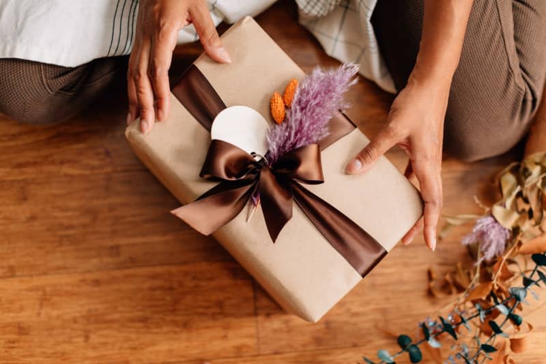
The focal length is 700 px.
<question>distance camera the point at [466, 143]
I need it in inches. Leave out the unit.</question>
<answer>34.2</answer>
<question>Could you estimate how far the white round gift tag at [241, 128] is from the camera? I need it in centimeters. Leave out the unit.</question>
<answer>69.9</answer>
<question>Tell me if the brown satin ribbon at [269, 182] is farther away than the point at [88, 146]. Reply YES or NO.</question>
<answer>NO</answer>
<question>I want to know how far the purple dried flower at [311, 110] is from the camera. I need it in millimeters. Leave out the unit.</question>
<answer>682</answer>
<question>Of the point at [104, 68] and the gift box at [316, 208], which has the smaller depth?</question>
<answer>gift box at [316, 208]</answer>
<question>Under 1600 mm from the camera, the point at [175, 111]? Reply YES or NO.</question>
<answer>YES</answer>
